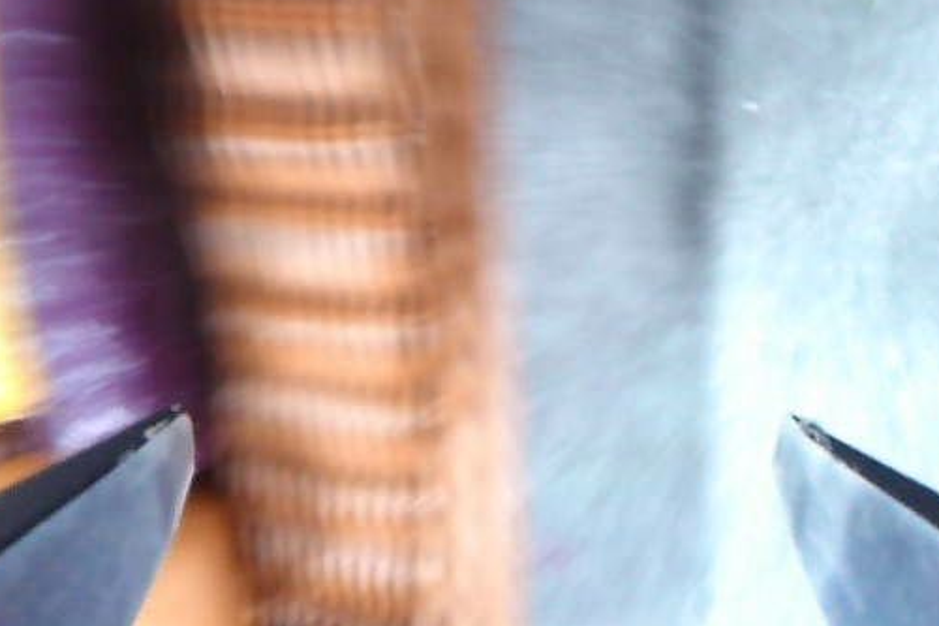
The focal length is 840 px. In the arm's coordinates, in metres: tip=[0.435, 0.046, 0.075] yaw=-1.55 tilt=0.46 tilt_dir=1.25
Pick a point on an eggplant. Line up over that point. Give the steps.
Eggplant: at (64, 158)
Spot straight below the gripper: (601, 345)
Error right in the picture ≈ -0.084 m
Error up in the picture ≈ 0.040 m
Picture right, in the arm's axes = (cos(yaw), sin(yaw)) = (cos(-1.55), sin(-1.55)) = (0.021, -1.000)
Picture up, in the arm's axes = (-sin(yaw), cos(yaw)) = (1.000, 0.021)
Move = error right * picture right + error up * picture up = -0.084 * (0.021, -1.000) + 0.040 * (1.000, 0.021) = (0.038, 0.085) m
Target = tip + move = (0.435, 0.046) + (0.038, 0.085) = (0.473, 0.131) m
Length of the move = sqrt(0.038^2 + 0.085^2) = 0.093 m
Lined up before moving (within 0.02 m)? 0.093 >= 0.02, so no
